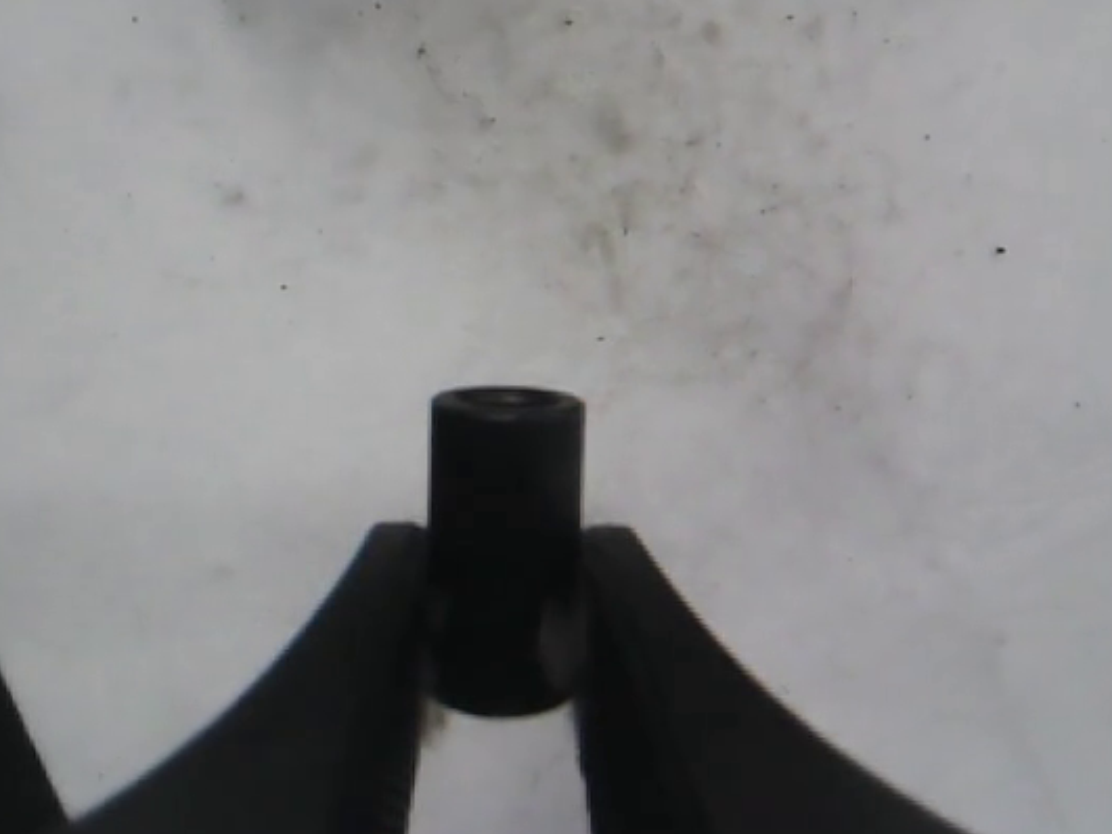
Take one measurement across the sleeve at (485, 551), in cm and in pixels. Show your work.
Physical size ≈ 1.7 cm
Edge pixels: (428, 551), (581, 552)
Apparent size = √((581 - 428)² + (552 - 551)²) = 153 px
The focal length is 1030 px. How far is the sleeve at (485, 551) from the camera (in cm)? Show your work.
Depth = focal length · physical size / apparent size = 1030 · 1.7 / 153 = 11.4 cm
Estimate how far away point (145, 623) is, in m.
0.322
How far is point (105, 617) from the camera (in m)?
0.320
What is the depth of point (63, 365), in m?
0.326
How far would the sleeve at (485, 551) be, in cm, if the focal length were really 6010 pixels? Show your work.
Depth = focal length · physical size / apparent size = 6010 · 1.7 / 153 = 66.8 cm
